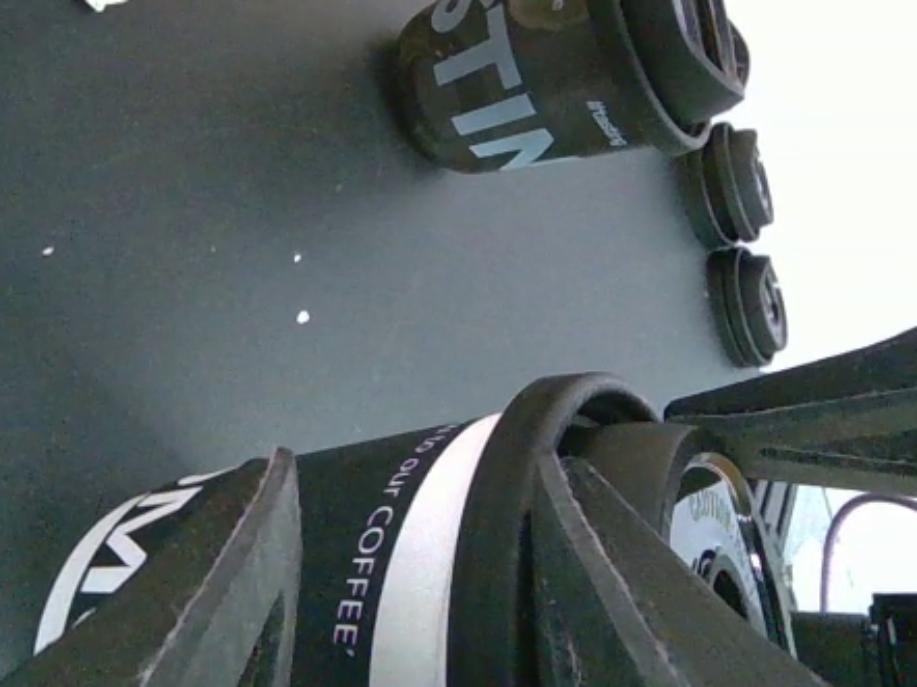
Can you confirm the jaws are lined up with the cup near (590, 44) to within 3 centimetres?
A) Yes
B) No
B
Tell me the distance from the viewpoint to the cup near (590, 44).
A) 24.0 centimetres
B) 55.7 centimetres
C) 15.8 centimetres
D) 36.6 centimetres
A
